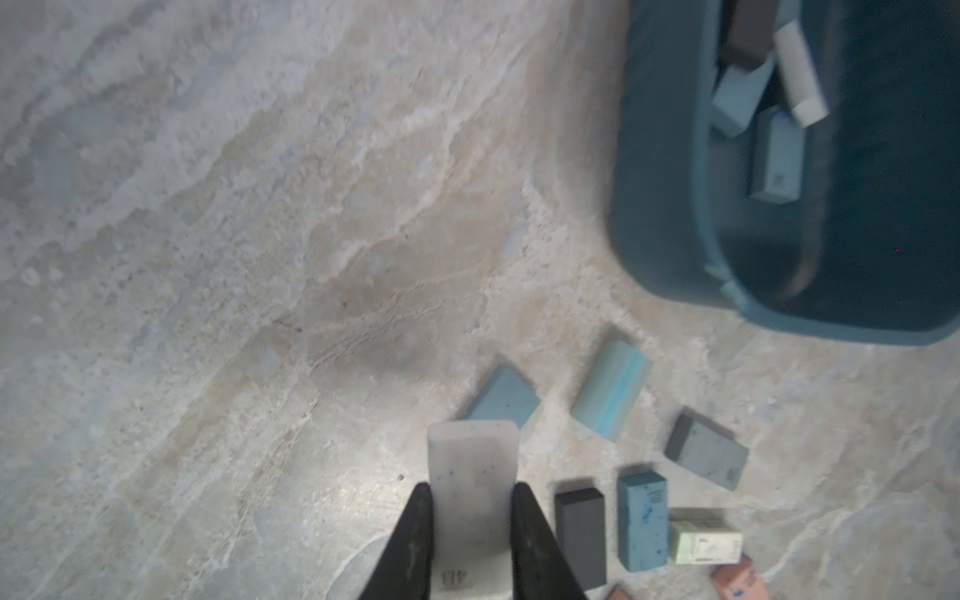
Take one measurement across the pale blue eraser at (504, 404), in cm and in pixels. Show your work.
Real size ~ 2.7 cm
Opposite edges: (482, 388), (527, 421)
Size in pixels = sqrt((527 - 482)**2 + (421 - 388)**2) = 56 px
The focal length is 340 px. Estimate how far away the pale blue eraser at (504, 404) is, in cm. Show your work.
Distance = focal length * real size / size in pixels = 340 * 2.7 / 56 = 16.4 cm
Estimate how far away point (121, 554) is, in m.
0.135
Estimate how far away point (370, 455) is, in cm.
15.4
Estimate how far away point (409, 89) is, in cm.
15.2
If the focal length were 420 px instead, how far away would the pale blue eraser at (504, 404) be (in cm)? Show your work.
Distance = focal length * real size / size in pixels = 420 * 2.7 / 56 = 20.2 cm
